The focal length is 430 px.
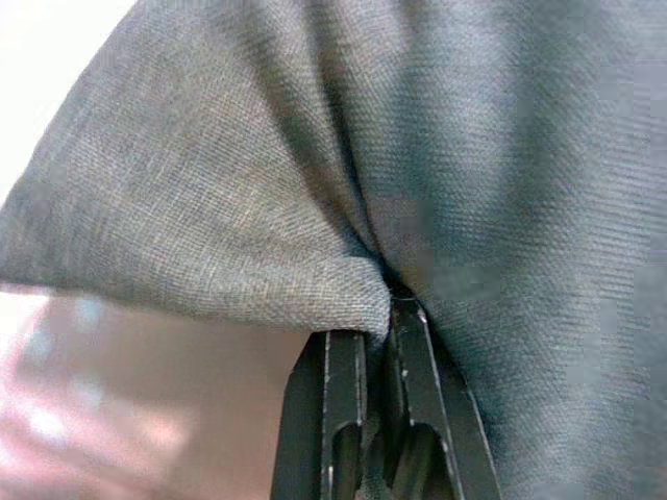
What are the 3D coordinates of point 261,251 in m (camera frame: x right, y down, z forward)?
(-0.014, 0.000, 0.078)

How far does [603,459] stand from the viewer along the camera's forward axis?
0.08 meters

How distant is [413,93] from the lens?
0.07m

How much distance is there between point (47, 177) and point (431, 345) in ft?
0.26

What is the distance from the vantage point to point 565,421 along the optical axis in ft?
0.24

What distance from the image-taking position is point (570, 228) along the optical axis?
0.219 ft

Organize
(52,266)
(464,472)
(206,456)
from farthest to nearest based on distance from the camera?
(206,456)
(52,266)
(464,472)

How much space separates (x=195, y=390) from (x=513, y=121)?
131 mm

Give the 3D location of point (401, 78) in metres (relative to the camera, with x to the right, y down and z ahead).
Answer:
(0.011, -0.029, 0.072)

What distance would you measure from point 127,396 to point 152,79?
4.51 inches

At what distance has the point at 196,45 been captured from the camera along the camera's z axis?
8.1cm

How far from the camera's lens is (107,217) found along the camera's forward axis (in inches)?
2.98

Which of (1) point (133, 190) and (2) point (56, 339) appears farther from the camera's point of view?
(2) point (56, 339)

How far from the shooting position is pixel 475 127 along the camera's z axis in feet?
0.23

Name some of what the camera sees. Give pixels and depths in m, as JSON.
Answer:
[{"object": "grey pillow", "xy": [313, 156], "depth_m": 0.081}]

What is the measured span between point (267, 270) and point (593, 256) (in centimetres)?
5.4

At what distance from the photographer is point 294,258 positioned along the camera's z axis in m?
0.08

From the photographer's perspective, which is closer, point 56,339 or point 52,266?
point 52,266
